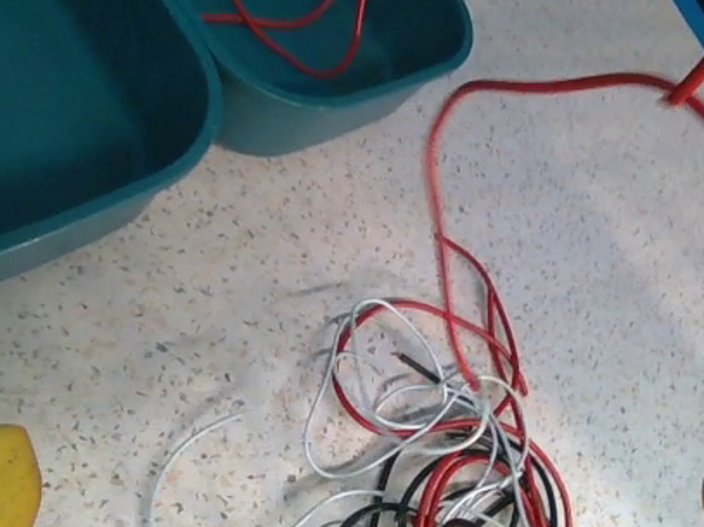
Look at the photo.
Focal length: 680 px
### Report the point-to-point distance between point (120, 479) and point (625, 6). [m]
About 0.564 m

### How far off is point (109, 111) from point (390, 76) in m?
About 0.164 m

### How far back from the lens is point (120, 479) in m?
About 0.248 m

